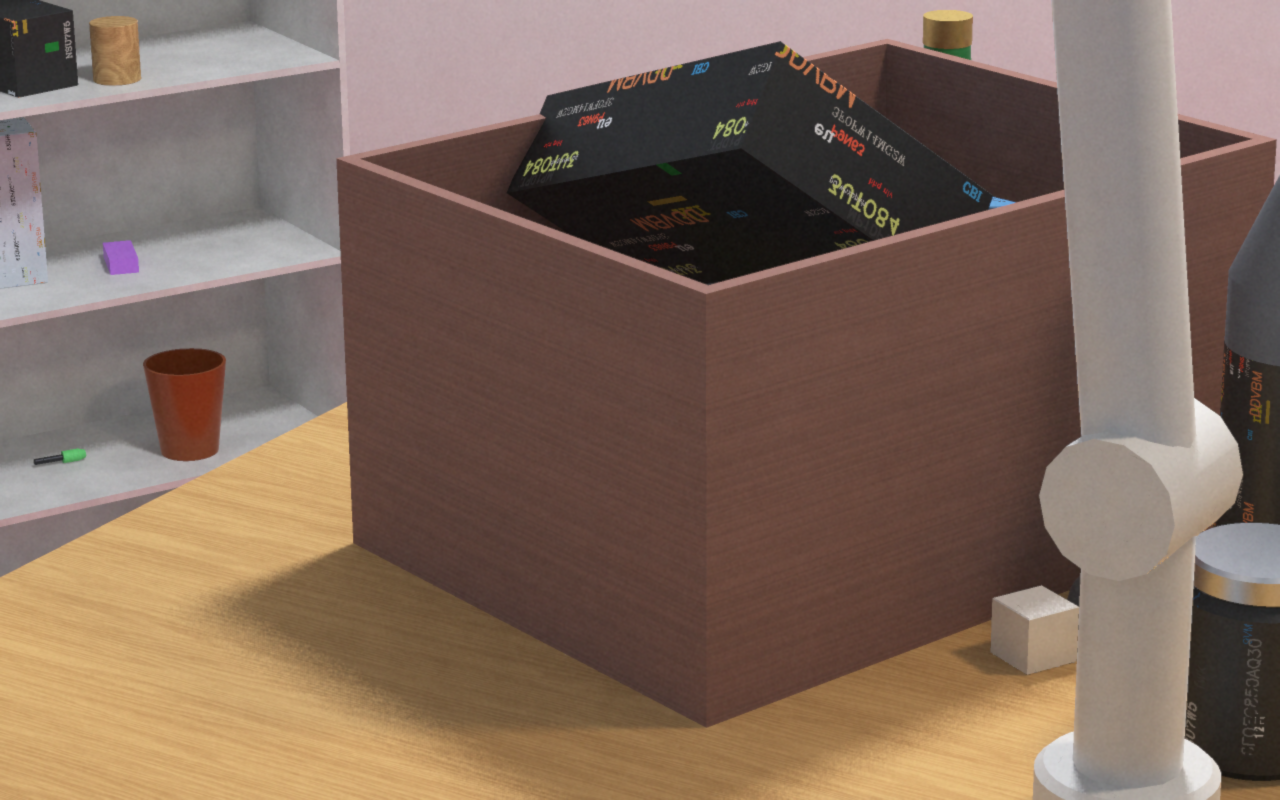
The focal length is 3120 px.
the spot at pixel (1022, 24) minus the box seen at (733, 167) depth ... 2.55 m.
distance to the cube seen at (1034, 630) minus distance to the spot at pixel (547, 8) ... -2.71 m.
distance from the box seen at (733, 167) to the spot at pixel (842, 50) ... 0.31 m.
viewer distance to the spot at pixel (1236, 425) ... 1.56 m.
